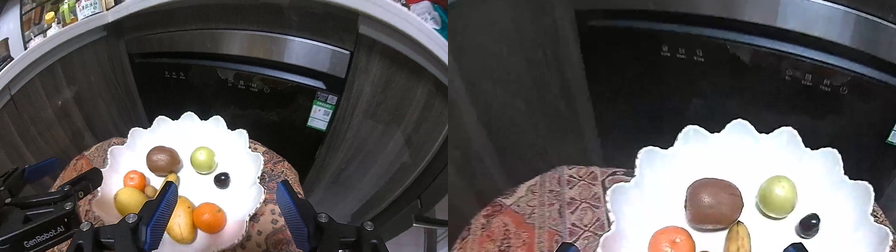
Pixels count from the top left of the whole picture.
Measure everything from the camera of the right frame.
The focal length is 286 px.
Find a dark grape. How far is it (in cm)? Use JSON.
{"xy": [808, 226], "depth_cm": 28.7}
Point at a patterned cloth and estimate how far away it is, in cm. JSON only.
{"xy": [537, 239], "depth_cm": 30.8}
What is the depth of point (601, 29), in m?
0.428
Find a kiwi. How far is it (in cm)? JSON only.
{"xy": [714, 202], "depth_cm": 28.4}
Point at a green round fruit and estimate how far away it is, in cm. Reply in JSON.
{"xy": [776, 196], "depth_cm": 29.7}
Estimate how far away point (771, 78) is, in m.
0.382
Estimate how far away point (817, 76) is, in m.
0.348
